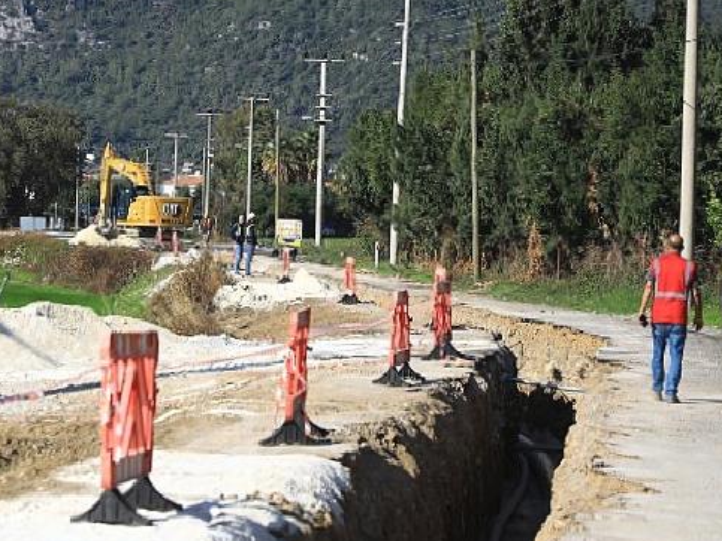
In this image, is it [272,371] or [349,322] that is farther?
[349,322]

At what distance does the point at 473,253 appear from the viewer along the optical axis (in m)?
49.9

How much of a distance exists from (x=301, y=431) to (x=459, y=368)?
843 centimetres

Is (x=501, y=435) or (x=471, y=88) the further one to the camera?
(x=471, y=88)

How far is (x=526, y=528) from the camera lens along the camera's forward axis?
1747cm

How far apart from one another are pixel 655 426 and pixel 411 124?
133ft

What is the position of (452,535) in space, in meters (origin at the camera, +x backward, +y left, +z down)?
(-14.18, -0.76, 2.20)

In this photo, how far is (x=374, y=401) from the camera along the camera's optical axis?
15.9 m

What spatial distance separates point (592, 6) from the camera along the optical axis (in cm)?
5031

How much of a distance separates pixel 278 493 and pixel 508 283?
1473 inches

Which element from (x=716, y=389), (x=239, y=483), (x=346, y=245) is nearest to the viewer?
(x=239, y=483)

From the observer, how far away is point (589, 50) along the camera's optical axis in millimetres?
50249

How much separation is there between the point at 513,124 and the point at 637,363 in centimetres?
2551

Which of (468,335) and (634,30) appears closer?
(468,335)

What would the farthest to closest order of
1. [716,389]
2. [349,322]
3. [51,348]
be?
1. [349,322]
2. [51,348]
3. [716,389]

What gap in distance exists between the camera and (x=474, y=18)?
51.2 metres

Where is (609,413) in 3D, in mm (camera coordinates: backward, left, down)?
(-16431, -2380, 1370)

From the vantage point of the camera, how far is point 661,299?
1697 centimetres

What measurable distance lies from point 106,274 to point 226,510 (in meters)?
48.2

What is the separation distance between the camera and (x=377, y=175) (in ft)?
202

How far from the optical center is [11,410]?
1719cm

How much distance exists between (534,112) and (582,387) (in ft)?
84.2

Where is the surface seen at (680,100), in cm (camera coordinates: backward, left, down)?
(-3963, -740, -392)
